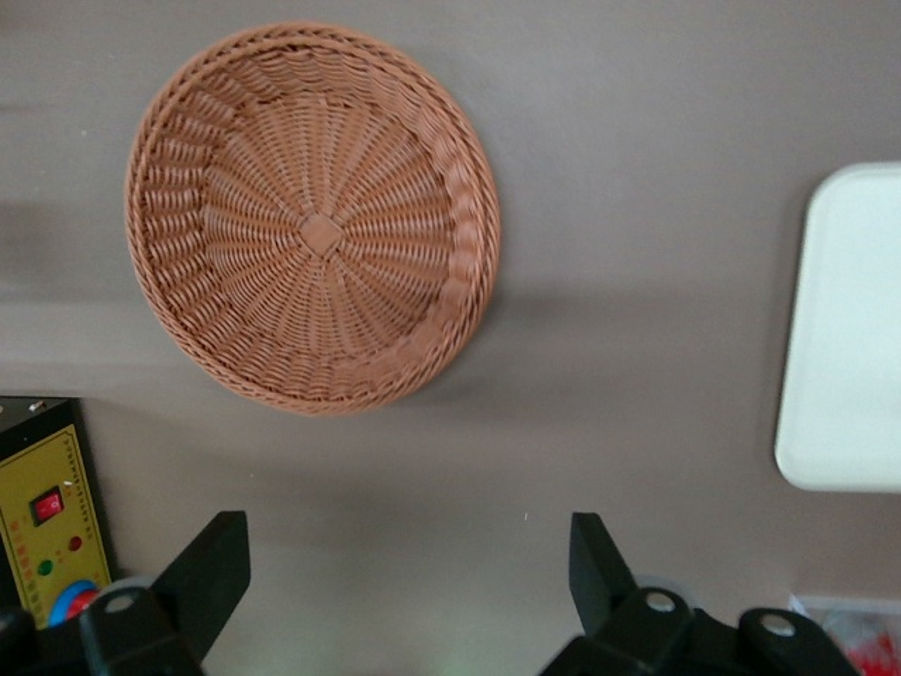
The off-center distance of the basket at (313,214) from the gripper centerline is 0.104 m left.
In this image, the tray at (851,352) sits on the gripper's right.
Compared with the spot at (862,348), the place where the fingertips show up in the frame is lower.
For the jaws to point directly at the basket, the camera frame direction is up.
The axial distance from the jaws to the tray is 0.282 m.
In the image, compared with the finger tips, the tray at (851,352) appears higher.
